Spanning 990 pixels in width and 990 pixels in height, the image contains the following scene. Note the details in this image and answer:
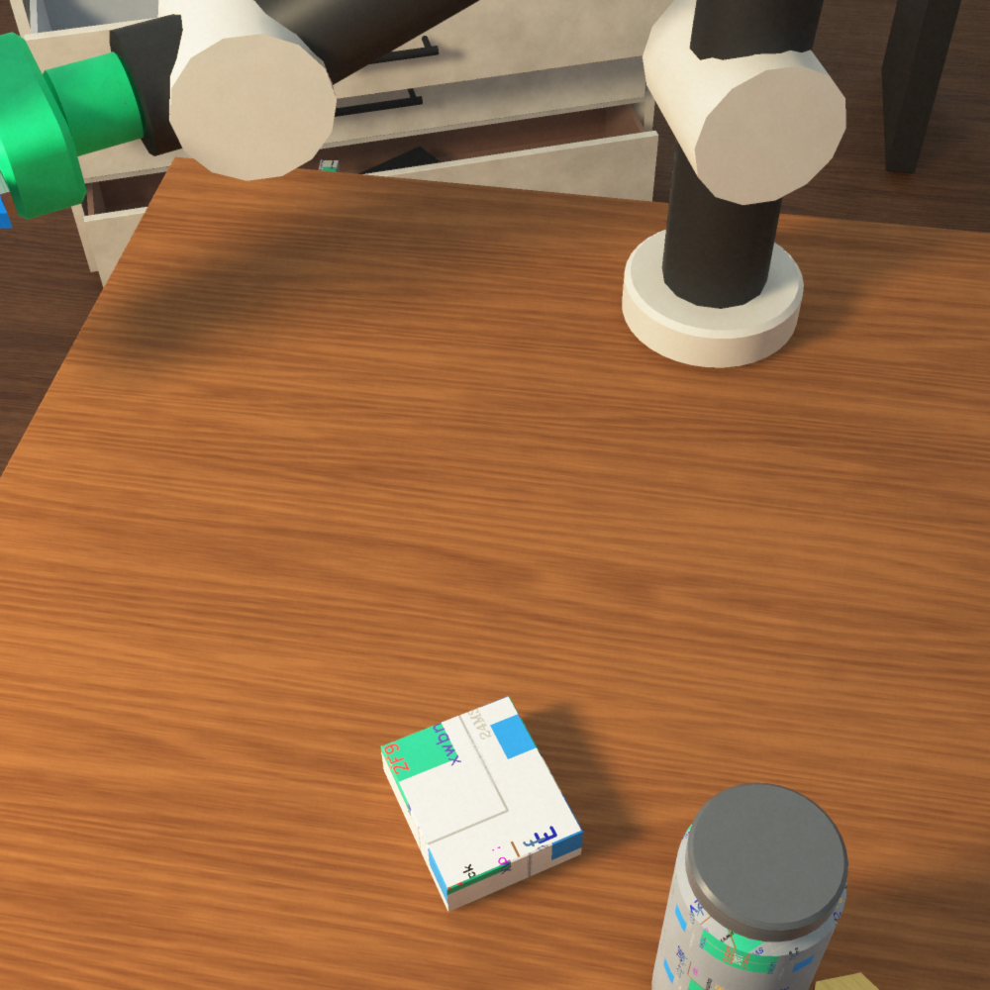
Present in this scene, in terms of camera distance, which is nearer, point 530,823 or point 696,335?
point 530,823

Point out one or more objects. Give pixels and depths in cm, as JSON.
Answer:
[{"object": "jar", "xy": [752, 893], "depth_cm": 52.8}]

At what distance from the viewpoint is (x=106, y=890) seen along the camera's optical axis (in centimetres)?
69.3

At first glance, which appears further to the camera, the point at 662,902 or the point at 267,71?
the point at 267,71

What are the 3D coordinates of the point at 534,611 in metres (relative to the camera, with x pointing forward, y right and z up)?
(0.807, 0.023, -0.069)

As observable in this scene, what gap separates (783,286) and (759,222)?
0.077 meters

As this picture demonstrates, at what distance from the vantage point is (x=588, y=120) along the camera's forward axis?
211.8 centimetres

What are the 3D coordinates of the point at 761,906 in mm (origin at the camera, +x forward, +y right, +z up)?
(525, 104, -160)

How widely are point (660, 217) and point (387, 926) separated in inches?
23.74

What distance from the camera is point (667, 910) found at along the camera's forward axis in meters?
0.587

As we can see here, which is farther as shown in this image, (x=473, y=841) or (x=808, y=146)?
(x=808, y=146)

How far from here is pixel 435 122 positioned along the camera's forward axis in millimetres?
1892

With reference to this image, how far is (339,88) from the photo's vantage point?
1.671 m

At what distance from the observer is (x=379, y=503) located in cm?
86.4

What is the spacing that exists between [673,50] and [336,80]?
20.9cm

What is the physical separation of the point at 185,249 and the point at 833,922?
2.344 feet

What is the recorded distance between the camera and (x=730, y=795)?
556mm

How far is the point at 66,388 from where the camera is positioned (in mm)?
935
